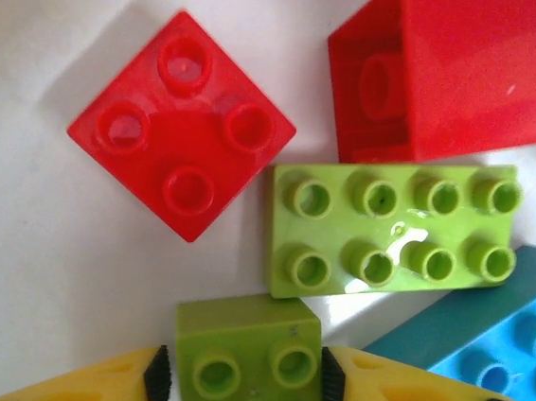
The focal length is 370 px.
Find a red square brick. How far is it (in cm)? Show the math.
Position in the image: (180, 123)
Endpoints: (123, 69), (246, 186)
Size in the image = √((246 - 123)² + (186 - 69)²) = 170 px
Physical size ≈ 3.1 cm
Depth = focal length · physical size / size in the image = 370 · 3.1 / 170 = 6.7 cm
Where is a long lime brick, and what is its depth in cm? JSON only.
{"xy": [393, 232], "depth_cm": 9.1}
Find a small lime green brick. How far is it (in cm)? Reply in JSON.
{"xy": [248, 378], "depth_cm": 8.2}
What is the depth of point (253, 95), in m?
0.072
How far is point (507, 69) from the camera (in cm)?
6.7
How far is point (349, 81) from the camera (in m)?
0.083
